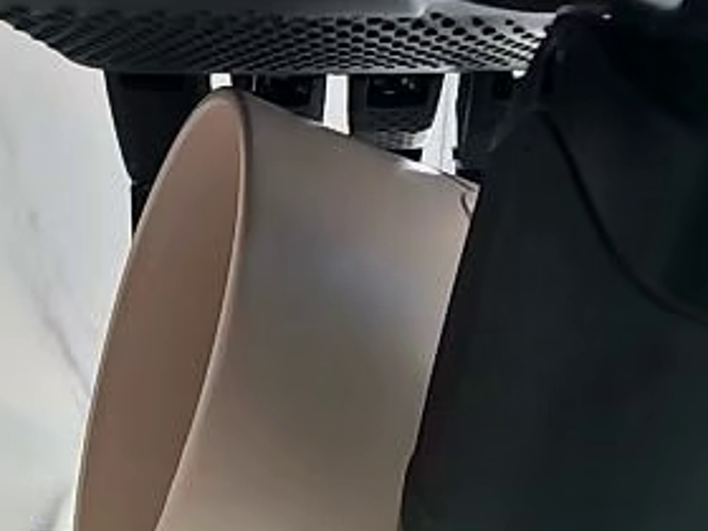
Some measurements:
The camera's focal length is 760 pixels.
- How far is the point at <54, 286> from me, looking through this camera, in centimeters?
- Roughly 57 cm.
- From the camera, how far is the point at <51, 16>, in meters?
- Roughly 0.08 m.
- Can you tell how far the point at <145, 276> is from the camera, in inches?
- Roughly 6 in.
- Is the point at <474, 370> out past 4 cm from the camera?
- Yes.
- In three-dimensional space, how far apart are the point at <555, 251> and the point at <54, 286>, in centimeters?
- Roughly 56 cm.
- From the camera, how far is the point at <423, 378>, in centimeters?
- Roughly 10 cm.
